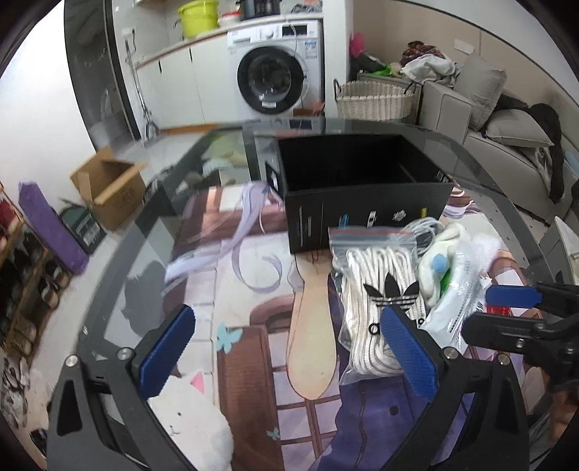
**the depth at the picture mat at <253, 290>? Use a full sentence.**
Relative to the camera, the picture mat at <253, 290> sits at a depth of 19.5 centimetres.

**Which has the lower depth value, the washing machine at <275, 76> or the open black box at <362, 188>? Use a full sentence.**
When the washing machine at <275, 76> and the open black box at <362, 188> are compared by distance to the camera, the closer is the open black box.

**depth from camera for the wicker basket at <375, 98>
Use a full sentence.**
The range from the camera to the wicker basket at <375, 98> is 82.9 centimetres.

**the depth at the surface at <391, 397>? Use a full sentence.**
Relative to the camera, the surface at <391, 397> sits at a depth of 12.3 centimetres.

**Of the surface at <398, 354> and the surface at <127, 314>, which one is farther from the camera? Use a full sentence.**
Seen from the camera, of the surface at <127, 314> and the surface at <398, 354> the further one is the surface at <127, 314>.

